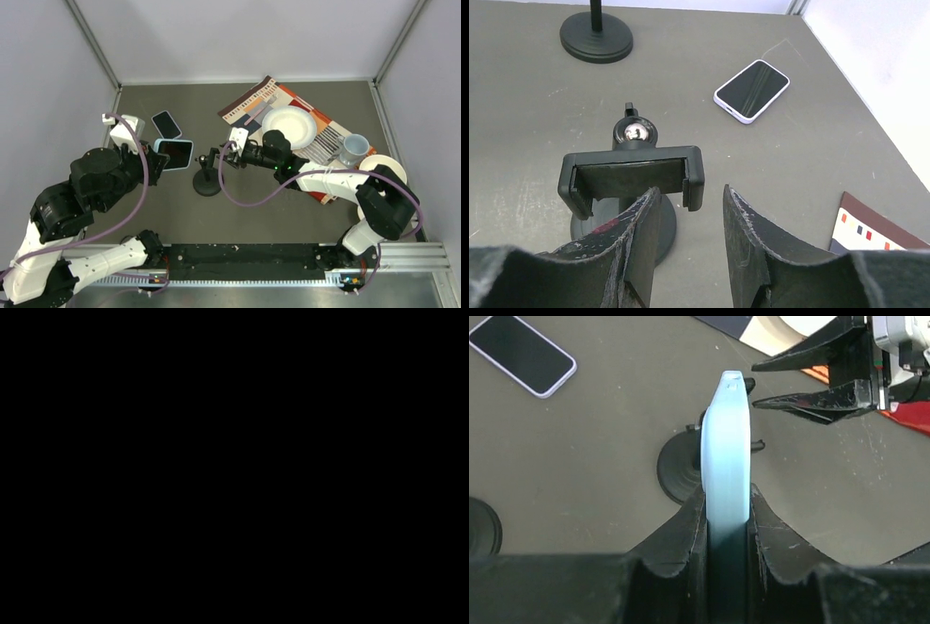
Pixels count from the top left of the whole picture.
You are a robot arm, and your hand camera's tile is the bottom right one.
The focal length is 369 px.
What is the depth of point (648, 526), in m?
0.490
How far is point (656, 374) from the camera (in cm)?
56.5
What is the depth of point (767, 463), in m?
0.547
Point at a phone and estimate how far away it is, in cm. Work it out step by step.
Position in the image: (522, 353)
Opposite edges: (505, 373), (537, 332)
Size in the image = √((537 − 505)² + (373 − 332)²) = 52 px
Physical size ≈ 7.7 cm
Distance = focal length × physical size ÷ size in the image = 369 × 7.7 ÷ 52 = 54.6 cm
